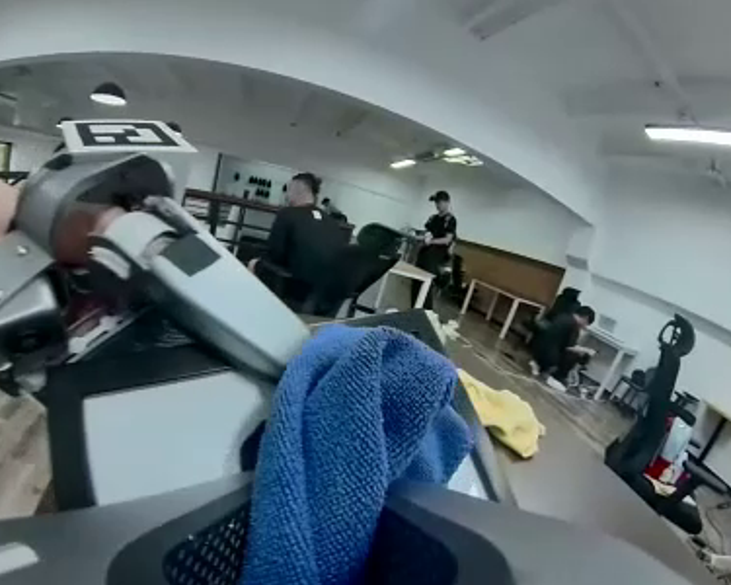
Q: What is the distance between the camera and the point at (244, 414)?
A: 3.9 in
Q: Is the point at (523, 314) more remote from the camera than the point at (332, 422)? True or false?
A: true
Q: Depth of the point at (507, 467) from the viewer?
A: 14.2 in
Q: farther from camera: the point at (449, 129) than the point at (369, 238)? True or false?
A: true
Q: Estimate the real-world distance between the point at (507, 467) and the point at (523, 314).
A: 188.5 in
